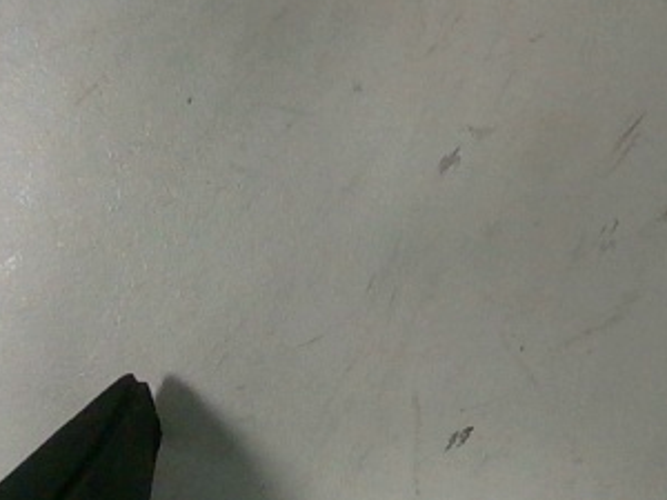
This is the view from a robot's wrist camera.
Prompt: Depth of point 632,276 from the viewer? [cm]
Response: It's about 10.0 cm away.

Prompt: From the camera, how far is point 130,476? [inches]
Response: The depth is 3.6 in.

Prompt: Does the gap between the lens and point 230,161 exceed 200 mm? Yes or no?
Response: no

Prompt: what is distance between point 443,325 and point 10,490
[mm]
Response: It's about 47 mm.

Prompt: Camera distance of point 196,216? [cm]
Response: 10.3 cm.

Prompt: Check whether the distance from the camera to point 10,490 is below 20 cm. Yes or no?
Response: yes

